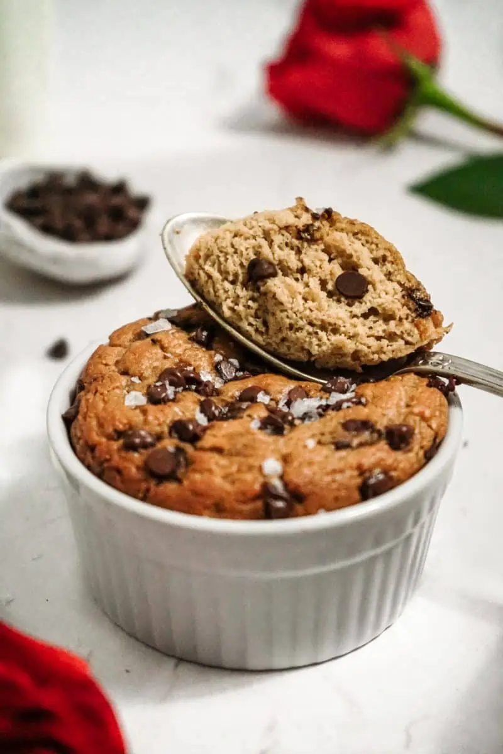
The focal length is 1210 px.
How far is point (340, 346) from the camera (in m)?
0.300
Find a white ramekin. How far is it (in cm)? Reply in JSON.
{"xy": [249, 562], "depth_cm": 26.8}
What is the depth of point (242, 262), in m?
0.308
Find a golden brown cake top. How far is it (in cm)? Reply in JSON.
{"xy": [241, 425], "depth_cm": 28.5}
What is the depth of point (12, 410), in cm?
37.6
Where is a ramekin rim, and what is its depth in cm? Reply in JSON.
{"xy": [237, 524], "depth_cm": 26.4}
